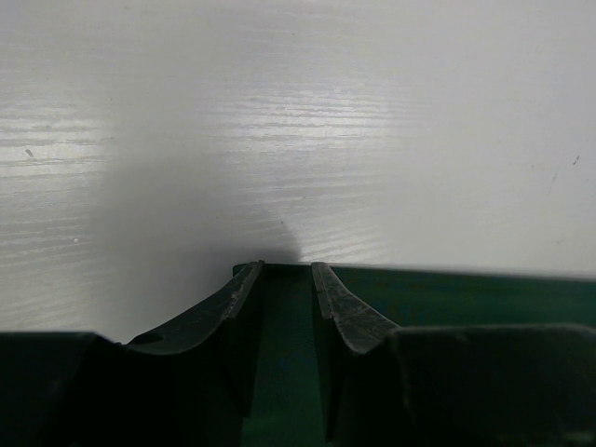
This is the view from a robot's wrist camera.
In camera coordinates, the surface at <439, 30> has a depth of 5.9 in.
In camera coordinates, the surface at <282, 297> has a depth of 6.4 in.
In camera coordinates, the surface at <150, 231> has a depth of 5.2 in.
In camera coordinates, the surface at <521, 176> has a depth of 7.7 in.
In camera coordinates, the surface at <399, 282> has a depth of 7.3 in.
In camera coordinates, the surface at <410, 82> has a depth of 6.0 in.
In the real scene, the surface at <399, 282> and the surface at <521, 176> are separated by 3.5 in, point to point.
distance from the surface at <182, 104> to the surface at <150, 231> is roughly 1.8 in
